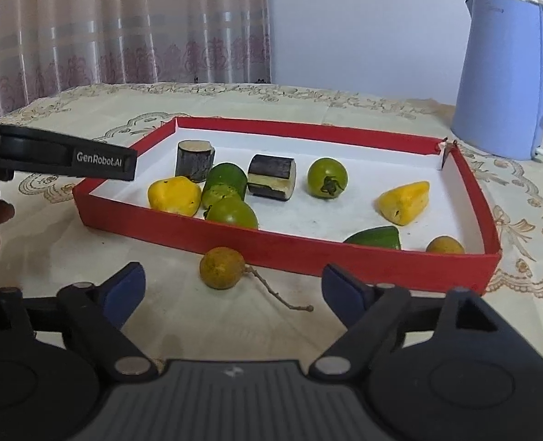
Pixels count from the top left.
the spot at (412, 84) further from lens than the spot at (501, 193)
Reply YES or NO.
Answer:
YES.
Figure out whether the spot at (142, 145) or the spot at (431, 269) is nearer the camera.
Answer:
The spot at (431, 269).
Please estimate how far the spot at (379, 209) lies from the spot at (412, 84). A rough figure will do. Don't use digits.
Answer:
Nine hundred sixty-five millimetres.
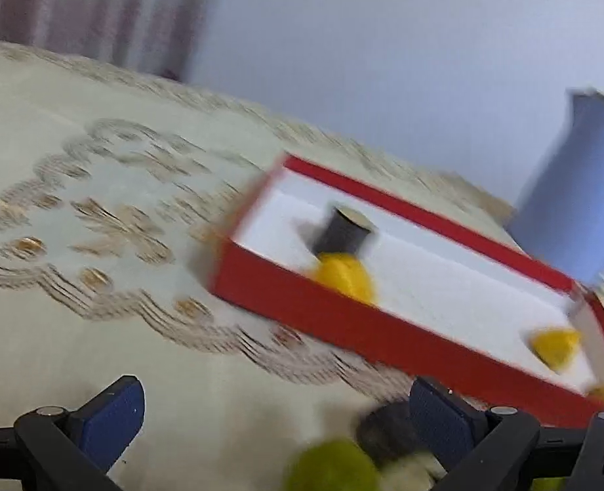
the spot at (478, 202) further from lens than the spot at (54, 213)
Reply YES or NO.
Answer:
YES.
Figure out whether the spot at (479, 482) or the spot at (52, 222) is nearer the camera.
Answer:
The spot at (479, 482).
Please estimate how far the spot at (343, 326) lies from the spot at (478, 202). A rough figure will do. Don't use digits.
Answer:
Four hundred seventy-nine millimetres.
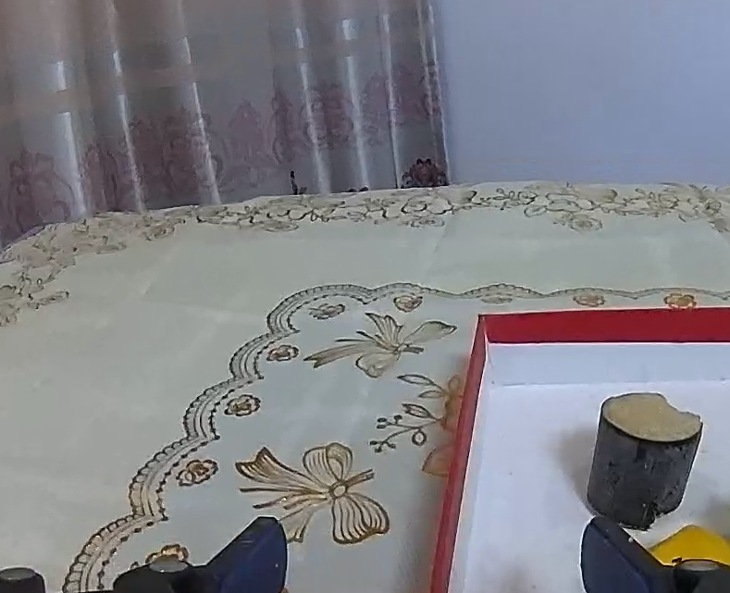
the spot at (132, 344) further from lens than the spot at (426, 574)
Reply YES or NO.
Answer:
YES.
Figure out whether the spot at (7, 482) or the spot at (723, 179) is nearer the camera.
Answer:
The spot at (7, 482).
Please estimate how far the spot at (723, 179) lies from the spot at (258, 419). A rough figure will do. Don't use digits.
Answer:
One thousand seventeen millimetres.
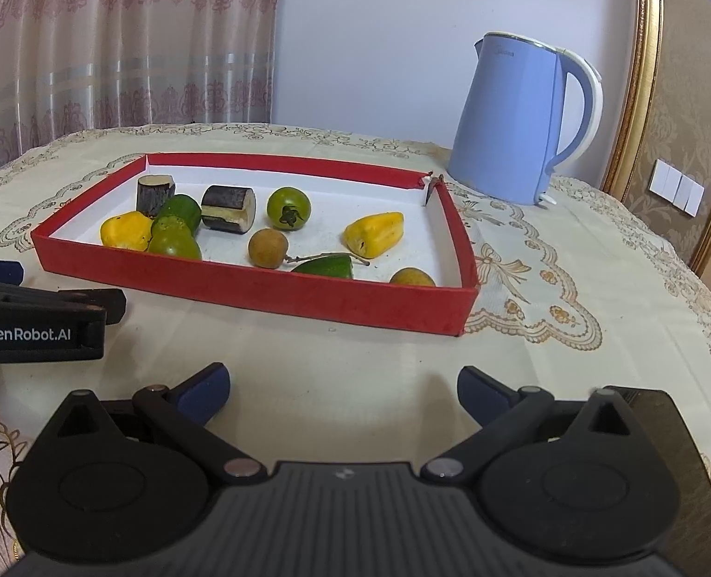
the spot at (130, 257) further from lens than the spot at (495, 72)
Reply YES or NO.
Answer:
NO.
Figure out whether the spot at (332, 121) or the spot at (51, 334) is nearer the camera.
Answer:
The spot at (51, 334).
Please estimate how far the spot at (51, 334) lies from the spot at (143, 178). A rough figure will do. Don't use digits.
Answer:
Two hundred nineteen millimetres.
